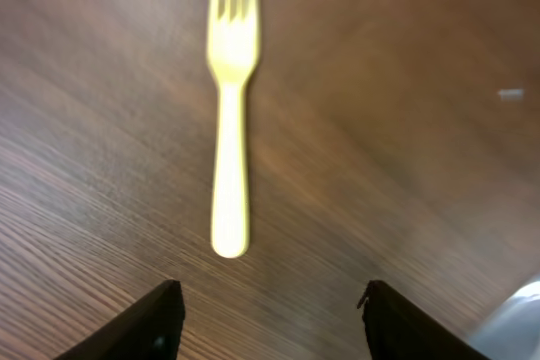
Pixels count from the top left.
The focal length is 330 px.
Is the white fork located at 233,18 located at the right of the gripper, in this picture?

no

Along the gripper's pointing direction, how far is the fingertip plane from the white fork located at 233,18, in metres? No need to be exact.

Around 0.12 m forward.

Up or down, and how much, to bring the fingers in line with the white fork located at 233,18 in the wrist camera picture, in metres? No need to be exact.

The white fork located at 233,18 is 0.07 m up.

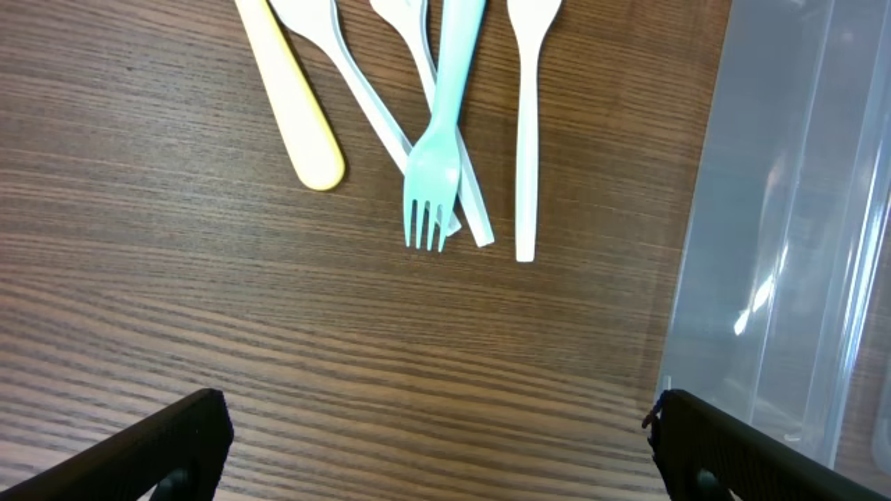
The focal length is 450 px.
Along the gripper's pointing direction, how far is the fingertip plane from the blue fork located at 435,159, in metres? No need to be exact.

Around 0.13 m forward.

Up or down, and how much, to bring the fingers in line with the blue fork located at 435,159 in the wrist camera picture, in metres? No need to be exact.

The blue fork located at 435,159 is 0.02 m up.

